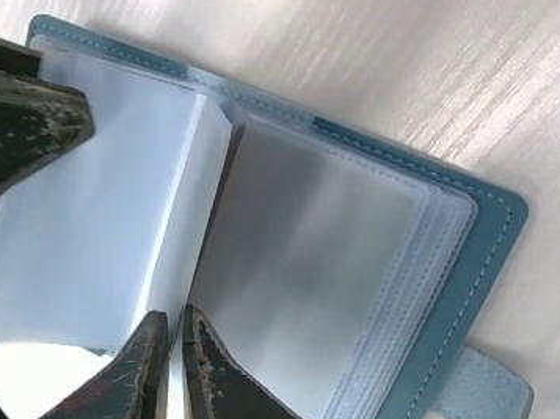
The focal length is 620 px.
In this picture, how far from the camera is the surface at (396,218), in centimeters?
16.6 centimeters
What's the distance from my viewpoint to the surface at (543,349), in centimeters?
15.6 centimeters
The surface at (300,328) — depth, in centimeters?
18.2 centimeters
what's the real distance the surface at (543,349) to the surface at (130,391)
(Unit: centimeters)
10.8 centimeters
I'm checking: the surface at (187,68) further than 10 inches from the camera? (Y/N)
N
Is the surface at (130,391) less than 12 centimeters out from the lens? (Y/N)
Y
